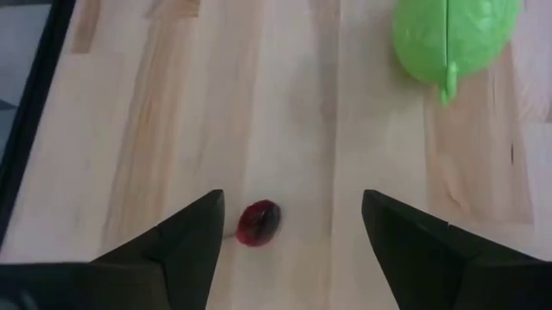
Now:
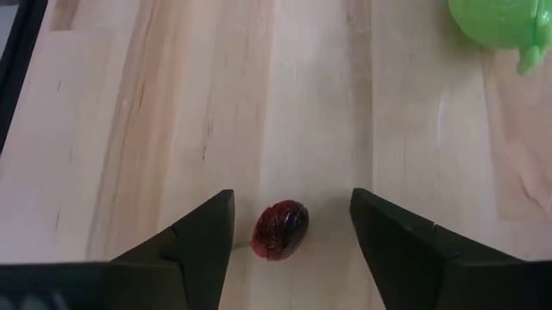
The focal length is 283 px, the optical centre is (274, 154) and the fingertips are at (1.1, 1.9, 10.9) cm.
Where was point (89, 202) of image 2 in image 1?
[104, 201]
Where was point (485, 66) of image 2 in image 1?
[425, 95]
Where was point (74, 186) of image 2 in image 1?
[92, 187]
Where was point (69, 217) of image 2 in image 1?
[87, 213]
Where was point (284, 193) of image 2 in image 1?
[262, 193]
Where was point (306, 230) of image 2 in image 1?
[279, 224]
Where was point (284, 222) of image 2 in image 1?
[261, 217]
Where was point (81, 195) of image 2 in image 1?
[97, 195]
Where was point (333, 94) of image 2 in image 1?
[306, 113]
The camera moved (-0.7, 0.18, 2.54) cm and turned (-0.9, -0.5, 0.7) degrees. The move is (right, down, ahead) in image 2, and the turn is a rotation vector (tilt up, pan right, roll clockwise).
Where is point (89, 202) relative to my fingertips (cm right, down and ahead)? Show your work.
In image 1: (104, 201)
Lens distortion: small
Without the rotation = (104, 201) rotated by (0.9, 0.5, -0.7) degrees = (108, 198)
Shift in x = 108 - 89 = 19 px
Pixels from centre = 108 - 274 = -166 px
Depth = (focal length · move right - pixels from centre · move ahead) / shift = (283 · (-0.7) - (-166) · 2.54) / 19 = (-198.1 - (-421.64)) / 19 = 223.54 / 19 = 11.8 cm
Right of the camera = (x - centre x) · depth / focal length = (89 - 274) · 11.8 / 283 = -7.7 cm
Down from the camera = (y - centre y) · depth / focal length = (202 - 154) · 11.8 / 283 = 2.0 cm
Offset = (right, down, depth) - fingertips = (-7.7, 2.0, 11.8) - (1.1, 1.9, 10.9) = (-8.8, 0.1, 0.9) cm
Between the fingers? no
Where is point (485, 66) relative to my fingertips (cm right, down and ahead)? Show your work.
In image 1: (425, 95)
Lens distortion: small
Without the rotation = (425, 95) rotated by (0.9, 0.5, -0.7) degrees = (428, 88)
Shift in x = 428 - 485 = -57 px
Pixels from centre = 428 - 274 = 154 px
Depth = (focal length · move right - pixels from centre · move ahead) / shift = (283 · (-0.7) - 154 · 2.54) / (-57) = (-198.1 - 391.16) / (-57) = -589.26 / (-57) = 10.3 cm
Right of the camera ≈ 7.8 cm
Down from the camera ≈ -3.3 cm
Offset = (right, down, depth) - fingertips = (7.8, -3.3, 10.3) - (1.1, 1.9, 10.9) = (6.7, -5.2, -0.6) cm
Between the fingers? no
